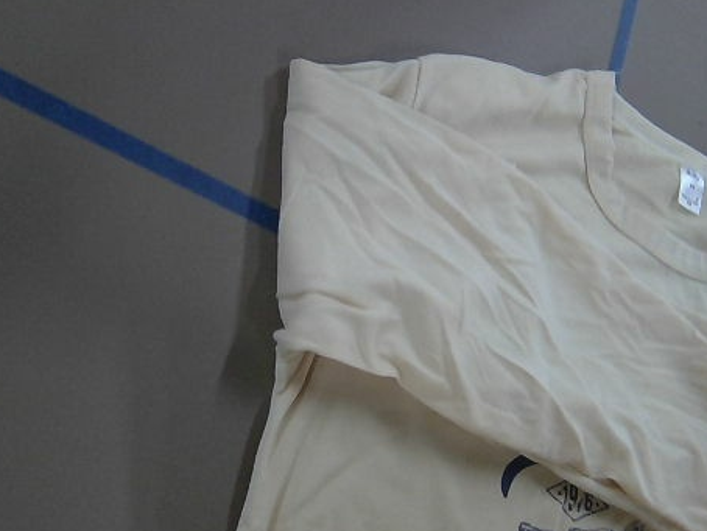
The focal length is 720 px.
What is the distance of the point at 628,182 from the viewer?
1.370ft

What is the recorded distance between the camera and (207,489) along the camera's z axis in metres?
0.28

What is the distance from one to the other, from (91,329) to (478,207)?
0.19 m

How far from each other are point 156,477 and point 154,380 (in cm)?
3.7

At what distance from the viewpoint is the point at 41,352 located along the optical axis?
0.27 m

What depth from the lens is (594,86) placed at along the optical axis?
16.19 inches

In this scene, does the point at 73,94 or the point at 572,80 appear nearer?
the point at 73,94

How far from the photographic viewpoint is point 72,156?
0.29 meters

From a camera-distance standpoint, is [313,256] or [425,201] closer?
[313,256]

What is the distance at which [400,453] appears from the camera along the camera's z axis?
1.062 ft

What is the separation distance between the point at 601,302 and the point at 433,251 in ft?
0.34

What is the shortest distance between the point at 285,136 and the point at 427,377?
124 mm

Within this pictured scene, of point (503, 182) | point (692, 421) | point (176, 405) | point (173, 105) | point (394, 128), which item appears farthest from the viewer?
point (692, 421)

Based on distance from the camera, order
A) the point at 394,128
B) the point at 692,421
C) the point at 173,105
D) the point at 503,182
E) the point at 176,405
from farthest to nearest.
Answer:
the point at 692,421, the point at 503,182, the point at 394,128, the point at 173,105, the point at 176,405

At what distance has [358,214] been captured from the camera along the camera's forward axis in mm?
320

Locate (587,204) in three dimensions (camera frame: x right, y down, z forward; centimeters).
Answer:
(12.9, -3.3, 39.8)

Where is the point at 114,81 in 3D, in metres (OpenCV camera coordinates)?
(-0.098, -0.076, 0.299)

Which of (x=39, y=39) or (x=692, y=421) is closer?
(x=39, y=39)

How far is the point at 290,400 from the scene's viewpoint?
305 millimetres

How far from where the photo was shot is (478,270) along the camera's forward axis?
35.5 cm

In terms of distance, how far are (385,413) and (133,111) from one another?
17.0 centimetres

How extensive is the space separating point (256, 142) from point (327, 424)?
128 millimetres

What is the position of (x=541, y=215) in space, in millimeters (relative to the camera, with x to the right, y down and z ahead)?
(98, -26, 377)
